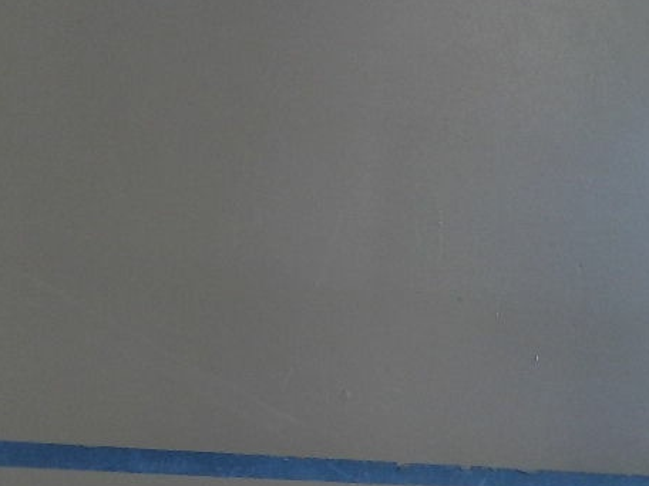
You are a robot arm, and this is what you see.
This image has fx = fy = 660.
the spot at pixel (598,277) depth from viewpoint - 13 inches.
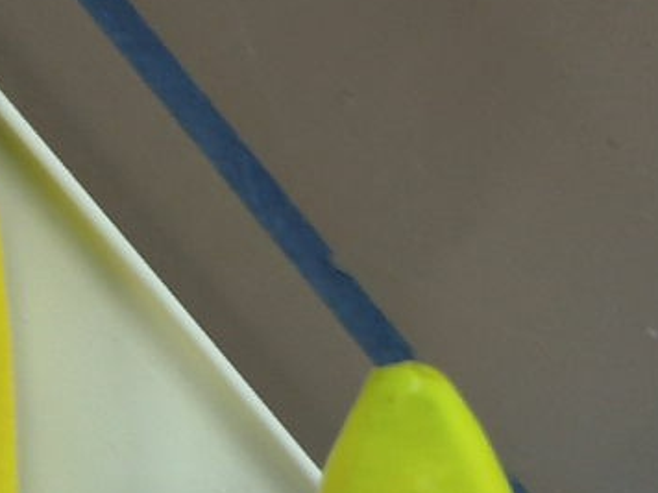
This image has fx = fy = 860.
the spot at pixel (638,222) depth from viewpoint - 9 inches.
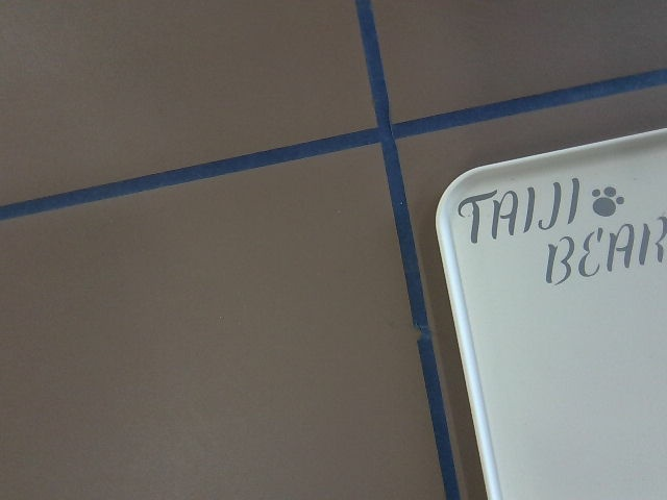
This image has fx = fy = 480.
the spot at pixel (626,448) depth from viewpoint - 13 inches.
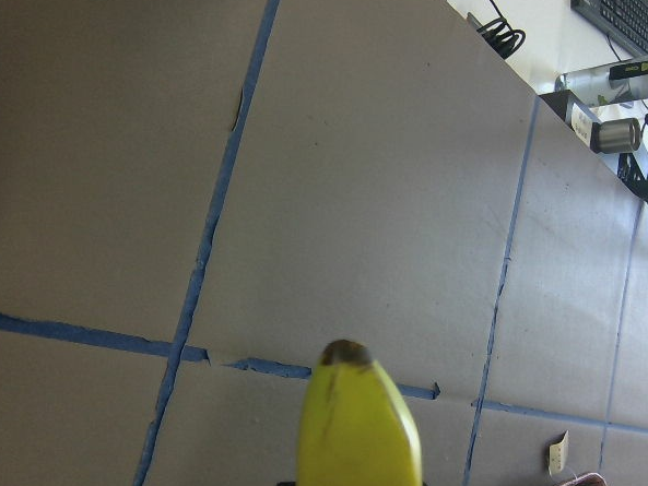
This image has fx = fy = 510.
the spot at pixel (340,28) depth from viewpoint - 17 inches.
